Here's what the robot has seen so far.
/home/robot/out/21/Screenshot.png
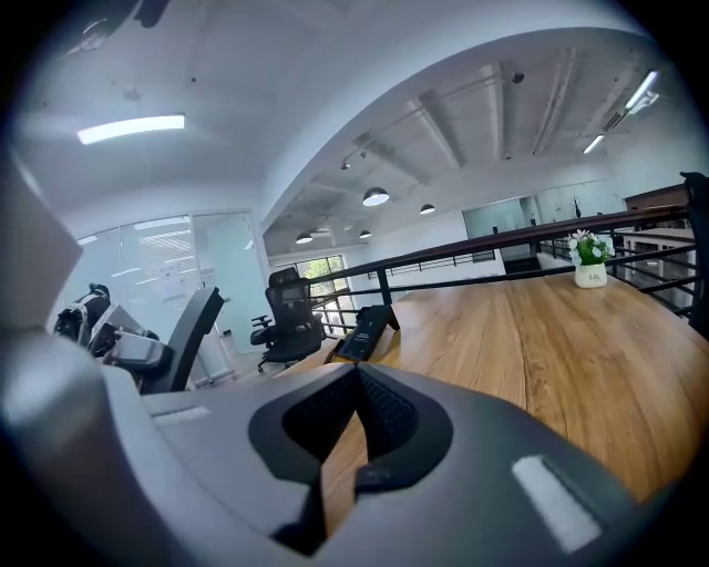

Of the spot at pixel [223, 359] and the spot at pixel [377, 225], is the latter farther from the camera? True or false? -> True.
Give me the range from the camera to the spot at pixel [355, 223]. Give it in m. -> 6.31 m or so.
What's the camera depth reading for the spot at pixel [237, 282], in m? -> Looks like 2.46 m.
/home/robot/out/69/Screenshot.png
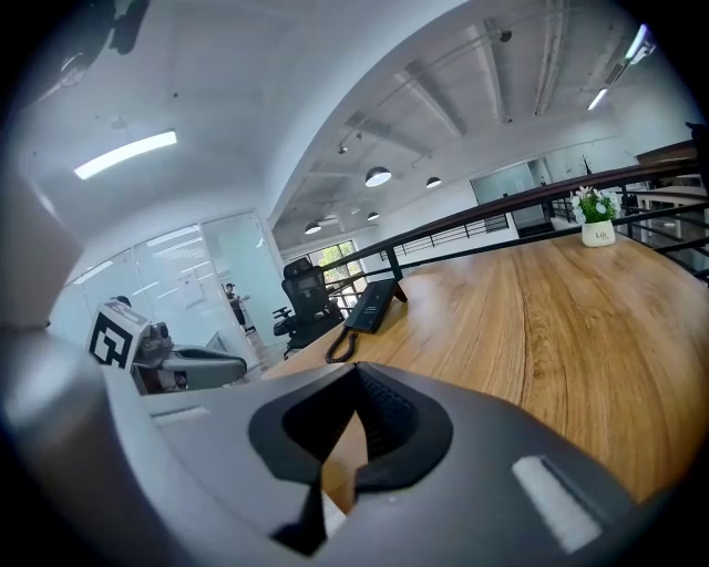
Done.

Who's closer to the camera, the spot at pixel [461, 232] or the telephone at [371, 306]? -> The telephone at [371, 306] is closest.
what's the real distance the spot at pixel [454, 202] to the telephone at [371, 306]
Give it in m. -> roughly 6.15 m
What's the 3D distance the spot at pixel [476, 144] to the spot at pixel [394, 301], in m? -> Somewhere around 6.23 m.
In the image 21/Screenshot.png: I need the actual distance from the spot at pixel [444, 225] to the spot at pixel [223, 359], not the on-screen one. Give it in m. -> roughly 6.92 m
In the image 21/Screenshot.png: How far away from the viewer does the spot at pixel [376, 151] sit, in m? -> Somewhere near 3.30 m.
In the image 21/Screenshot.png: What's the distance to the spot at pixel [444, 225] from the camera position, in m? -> Depth: 5.43 m.
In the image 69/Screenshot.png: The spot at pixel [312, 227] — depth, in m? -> Approximately 5.23 m.
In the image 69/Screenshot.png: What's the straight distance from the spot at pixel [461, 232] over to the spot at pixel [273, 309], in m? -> My estimate is 5.91 m.
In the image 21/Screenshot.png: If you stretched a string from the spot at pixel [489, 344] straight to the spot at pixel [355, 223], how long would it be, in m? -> It's about 6.46 m.
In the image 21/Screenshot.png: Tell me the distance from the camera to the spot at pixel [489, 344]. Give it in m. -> Approximately 0.31 m.
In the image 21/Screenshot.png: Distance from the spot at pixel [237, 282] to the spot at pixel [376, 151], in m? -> The distance is about 3.96 m.
